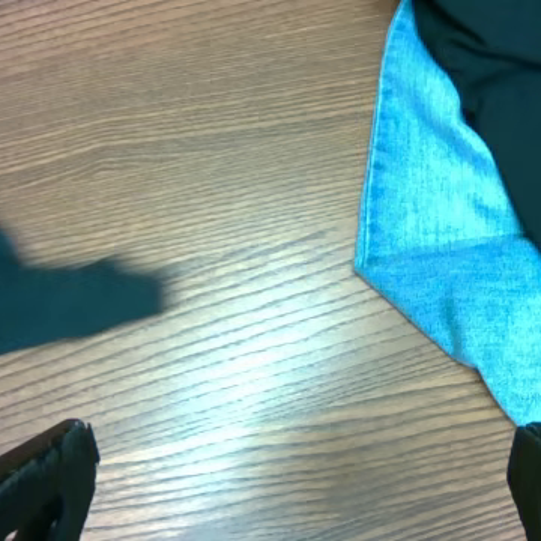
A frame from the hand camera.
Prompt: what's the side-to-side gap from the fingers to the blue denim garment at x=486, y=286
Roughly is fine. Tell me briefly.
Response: Roughly 121 mm right.

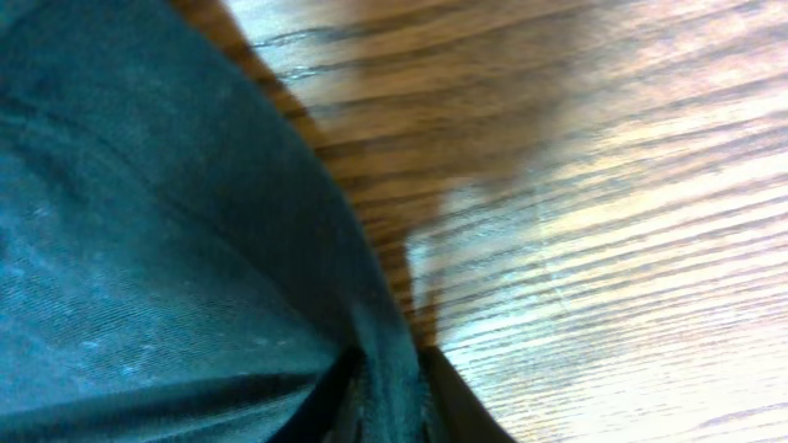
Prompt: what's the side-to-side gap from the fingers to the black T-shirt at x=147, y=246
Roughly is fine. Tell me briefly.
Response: Roughly 44 mm left.

